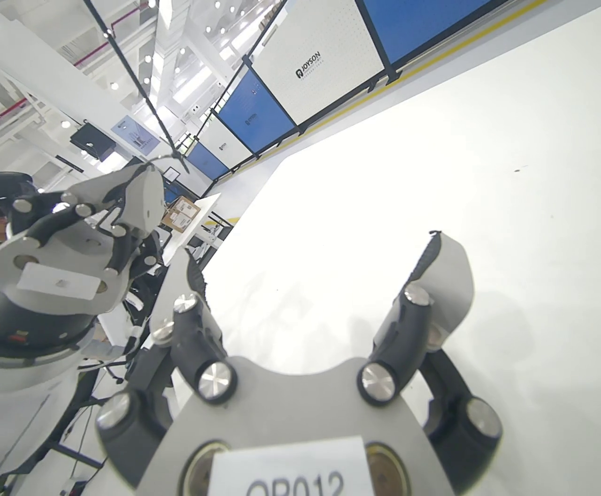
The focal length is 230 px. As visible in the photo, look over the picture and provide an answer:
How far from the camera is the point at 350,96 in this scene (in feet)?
7.506

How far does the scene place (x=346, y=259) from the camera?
0.248 meters

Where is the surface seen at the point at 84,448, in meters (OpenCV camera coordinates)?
(-2.076, 1.996, 1.922)

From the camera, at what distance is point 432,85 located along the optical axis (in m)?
1.465

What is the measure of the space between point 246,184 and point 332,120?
5.149 feet

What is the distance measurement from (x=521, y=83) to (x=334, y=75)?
2.478 metres

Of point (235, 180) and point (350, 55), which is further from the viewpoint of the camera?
point (235, 180)

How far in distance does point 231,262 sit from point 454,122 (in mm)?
438

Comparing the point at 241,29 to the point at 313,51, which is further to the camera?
the point at 241,29

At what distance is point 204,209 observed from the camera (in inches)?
56.52

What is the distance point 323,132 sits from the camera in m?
2.335

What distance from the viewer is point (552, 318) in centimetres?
12.0

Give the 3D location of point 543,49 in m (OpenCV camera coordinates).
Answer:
(0.264, -0.207, 0.230)

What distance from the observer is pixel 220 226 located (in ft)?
8.827

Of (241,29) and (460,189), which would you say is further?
(241,29)

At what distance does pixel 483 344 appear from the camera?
13.2 centimetres

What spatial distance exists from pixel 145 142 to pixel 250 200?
3.366 metres
